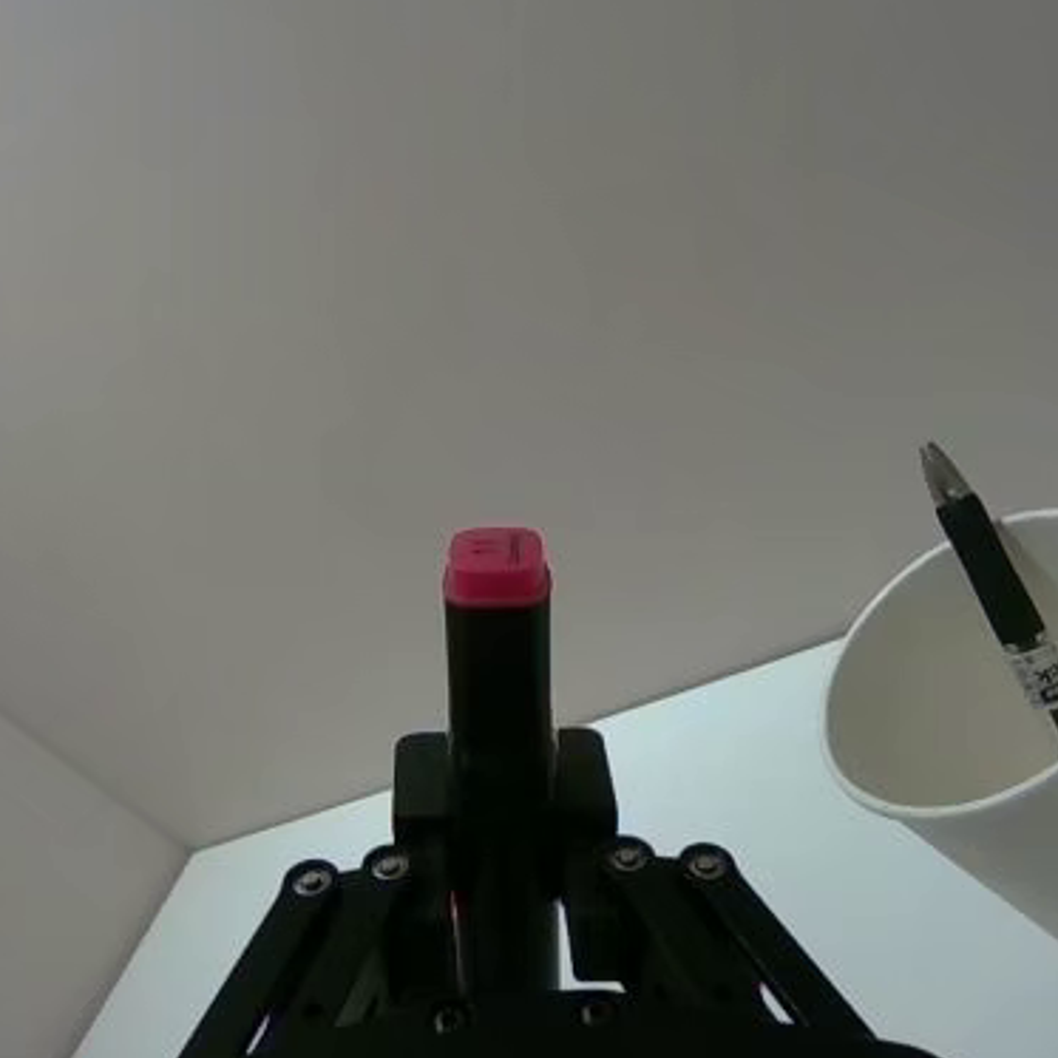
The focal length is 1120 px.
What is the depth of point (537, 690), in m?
0.152
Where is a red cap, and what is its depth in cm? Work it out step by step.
Location: (494, 563)
Edges: (446, 567), (546, 567)
Apparent size = 546 - 446 = 100 px
Physical size ≈ 1.3 cm
Depth = focal length × physical size / apparent size = 1120 × 1.3 / 100 = 14.6 cm
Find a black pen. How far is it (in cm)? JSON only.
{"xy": [1036, 662], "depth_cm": 27.9}
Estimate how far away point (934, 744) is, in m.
0.292
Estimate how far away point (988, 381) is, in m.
0.381
